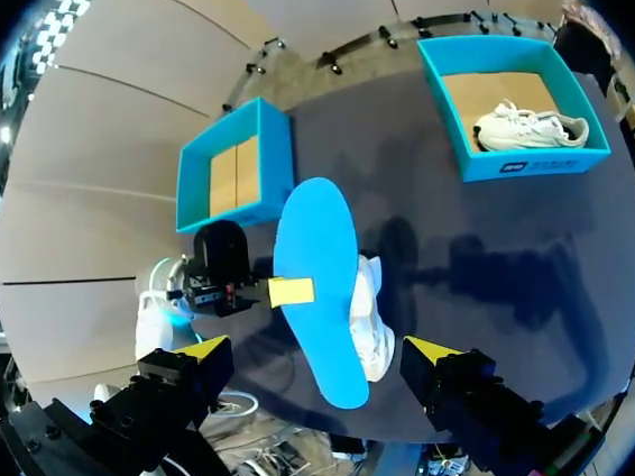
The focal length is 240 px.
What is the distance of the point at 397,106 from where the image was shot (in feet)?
1.638

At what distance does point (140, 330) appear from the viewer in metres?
0.296

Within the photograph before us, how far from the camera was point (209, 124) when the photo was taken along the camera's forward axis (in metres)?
1.851

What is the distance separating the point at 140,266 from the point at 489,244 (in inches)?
72.15

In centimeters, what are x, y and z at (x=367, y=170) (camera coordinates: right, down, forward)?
(11.6, -16.0, 52.9)

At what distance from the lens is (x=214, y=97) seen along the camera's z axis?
1.765m

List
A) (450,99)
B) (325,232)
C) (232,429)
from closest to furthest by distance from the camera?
(325,232)
(450,99)
(232,429)

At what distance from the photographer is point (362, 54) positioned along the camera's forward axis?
4.510 feet

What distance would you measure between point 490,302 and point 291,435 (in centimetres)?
147.0

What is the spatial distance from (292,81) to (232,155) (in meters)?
1.373

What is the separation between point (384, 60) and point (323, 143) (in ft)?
4.406

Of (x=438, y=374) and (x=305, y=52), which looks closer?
(x=438, y=374)

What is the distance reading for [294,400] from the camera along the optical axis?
58.2cm

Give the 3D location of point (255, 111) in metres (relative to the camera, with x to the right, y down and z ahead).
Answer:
(-0.168, -0.347, 0.565)

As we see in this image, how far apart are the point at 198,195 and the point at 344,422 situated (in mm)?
850

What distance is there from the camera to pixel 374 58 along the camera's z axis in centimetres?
133.5

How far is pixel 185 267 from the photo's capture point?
285mm

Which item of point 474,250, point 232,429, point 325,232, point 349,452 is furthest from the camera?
point 232,429

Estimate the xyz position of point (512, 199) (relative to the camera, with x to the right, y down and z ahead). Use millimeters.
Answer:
(410, -91, 370)

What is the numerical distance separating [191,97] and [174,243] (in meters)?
1.270

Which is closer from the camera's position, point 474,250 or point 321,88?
point 474,250

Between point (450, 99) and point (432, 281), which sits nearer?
point (450, 99)

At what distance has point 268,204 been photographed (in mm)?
508
